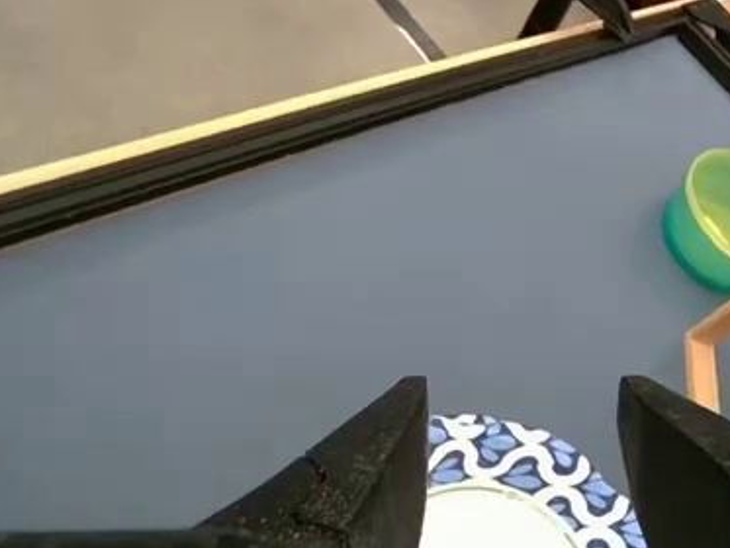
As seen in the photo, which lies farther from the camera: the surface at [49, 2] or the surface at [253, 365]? The surface at [49, 2].
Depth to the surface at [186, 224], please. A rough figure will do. 41 cm.
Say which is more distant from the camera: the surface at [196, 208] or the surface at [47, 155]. The surface at [47, 155].
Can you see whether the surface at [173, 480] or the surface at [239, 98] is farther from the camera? The surface at [239, 98].
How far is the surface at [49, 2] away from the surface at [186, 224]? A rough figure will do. 155 cm.
